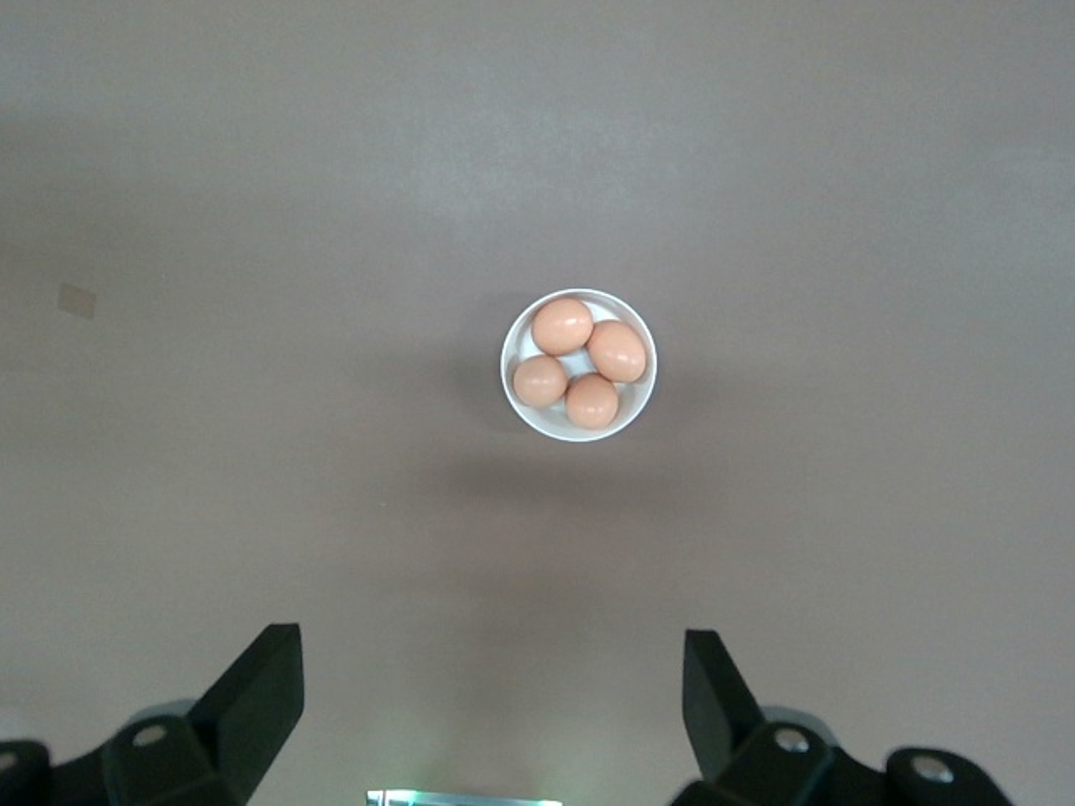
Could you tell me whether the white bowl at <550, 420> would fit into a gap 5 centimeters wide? No.
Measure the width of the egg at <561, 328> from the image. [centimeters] To grasp the egg at <561, 328>, the gripper must open about 4.7 centimeters.
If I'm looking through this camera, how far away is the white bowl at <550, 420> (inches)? The white bowl at <550, 420> sits 20.3 inches from the camera.
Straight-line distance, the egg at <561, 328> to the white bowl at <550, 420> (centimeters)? The distance from the egg at <561, 328> to the white bowl at <550, 420> is 7.4 centimeters.
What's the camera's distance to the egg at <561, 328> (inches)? The egg at <561, 328> has a depth from the camera of 19.4 inches.
